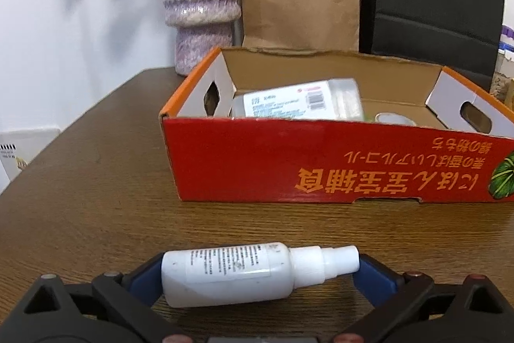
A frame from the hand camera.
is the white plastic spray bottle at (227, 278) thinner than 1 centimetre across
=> No
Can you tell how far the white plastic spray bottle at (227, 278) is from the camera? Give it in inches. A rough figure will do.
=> Looks like 5 inches.
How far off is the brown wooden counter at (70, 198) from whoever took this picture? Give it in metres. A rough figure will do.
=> It's 0.22 metres away.
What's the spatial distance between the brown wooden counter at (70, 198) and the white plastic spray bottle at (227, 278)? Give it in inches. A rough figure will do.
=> 7 inches or so.
